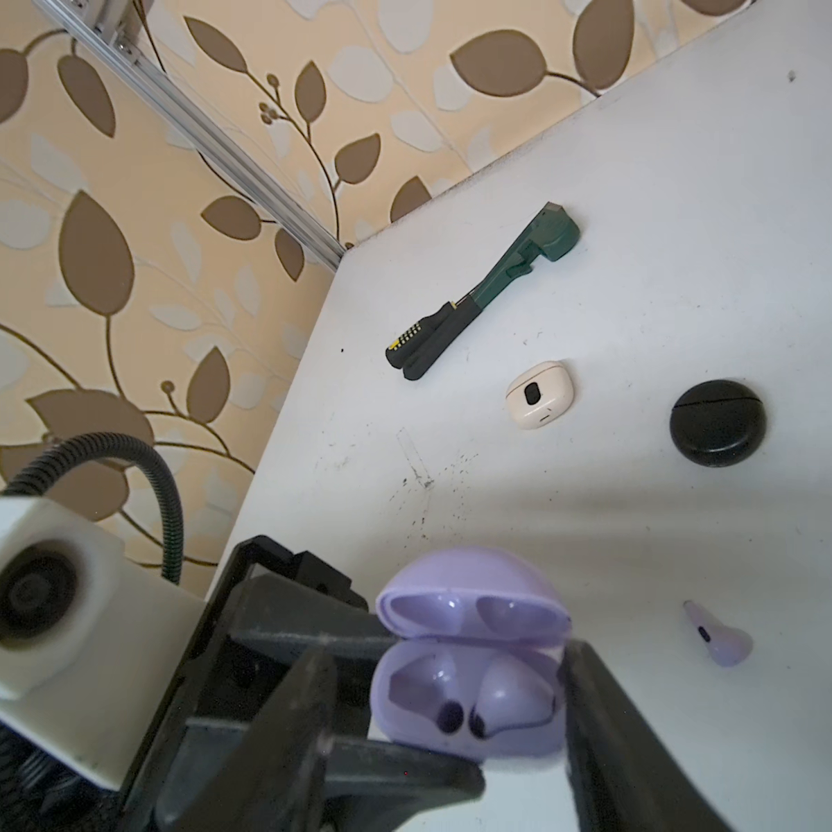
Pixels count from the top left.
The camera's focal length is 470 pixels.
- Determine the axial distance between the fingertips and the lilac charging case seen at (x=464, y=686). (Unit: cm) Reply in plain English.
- Roughly 0.7 cm.
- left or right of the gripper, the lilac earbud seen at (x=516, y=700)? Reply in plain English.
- Pretty sure it's right.
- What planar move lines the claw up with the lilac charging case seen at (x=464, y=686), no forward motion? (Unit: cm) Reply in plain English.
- Move 0.5 cm right and 1.6 cm down.
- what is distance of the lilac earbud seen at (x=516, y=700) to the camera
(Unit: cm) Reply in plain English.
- About 10.1 cm from the camera.
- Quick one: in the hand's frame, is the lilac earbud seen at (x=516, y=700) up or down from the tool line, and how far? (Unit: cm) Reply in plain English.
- Move 1.2 cm down.
